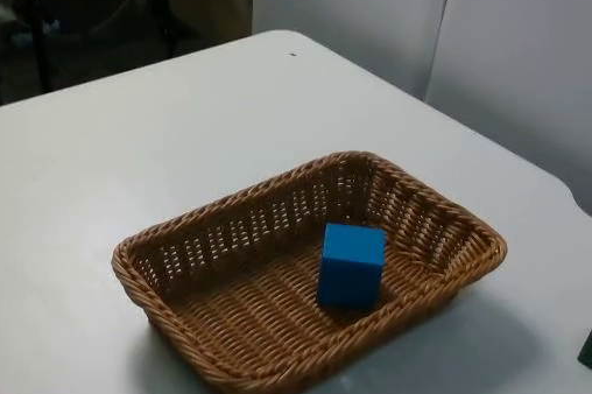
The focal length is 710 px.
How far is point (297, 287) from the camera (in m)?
0.636
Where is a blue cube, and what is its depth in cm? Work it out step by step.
Position in the image: (352, 262)
Opposite edges: (346, 308), (357, 226)
Apparent size = √((357 − 346)² + (308 − 226)²) = 83 px
Physical size ≈ 7.1 cm
Distance from the camera = focal length × physical size ÷ apparent size = 710 × 7.1 ÷ 83 = 60.7 cm
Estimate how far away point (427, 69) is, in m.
0.959
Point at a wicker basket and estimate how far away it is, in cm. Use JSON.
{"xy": [223, 276], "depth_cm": 64.3}
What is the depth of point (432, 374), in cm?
57.7
